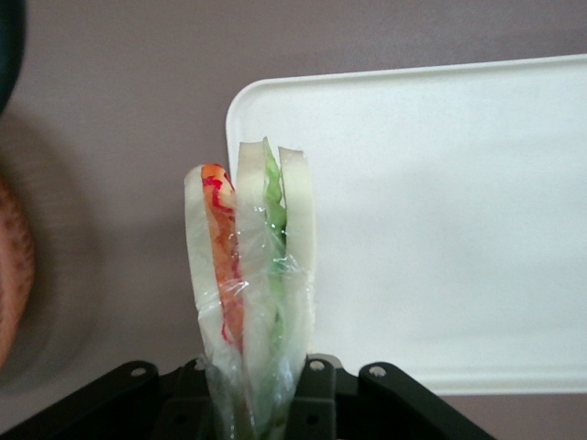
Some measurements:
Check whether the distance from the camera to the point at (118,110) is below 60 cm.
Yep.
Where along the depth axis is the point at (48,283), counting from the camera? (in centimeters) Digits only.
31.2
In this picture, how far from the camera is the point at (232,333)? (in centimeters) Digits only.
12.2
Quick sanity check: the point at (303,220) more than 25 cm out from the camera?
Nope.
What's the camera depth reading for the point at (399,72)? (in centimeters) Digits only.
26.0
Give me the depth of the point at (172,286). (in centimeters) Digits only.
30.8
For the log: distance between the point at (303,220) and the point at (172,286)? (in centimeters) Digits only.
20.6
